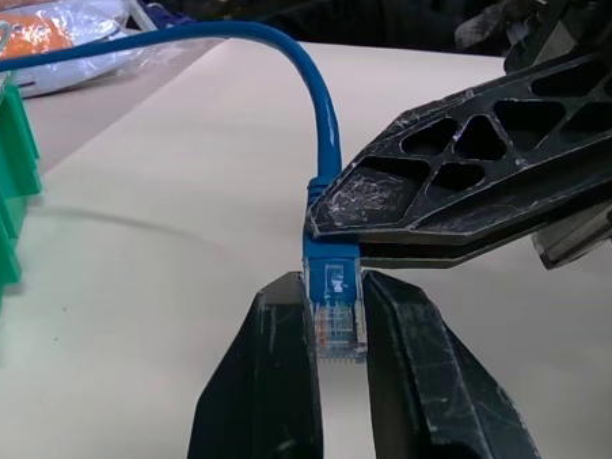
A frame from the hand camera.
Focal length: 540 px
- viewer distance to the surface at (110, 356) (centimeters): 20
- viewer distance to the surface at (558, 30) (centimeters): 13
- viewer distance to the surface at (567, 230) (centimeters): 13
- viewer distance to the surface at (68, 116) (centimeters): 42
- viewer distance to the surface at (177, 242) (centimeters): 26
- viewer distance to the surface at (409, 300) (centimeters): 8
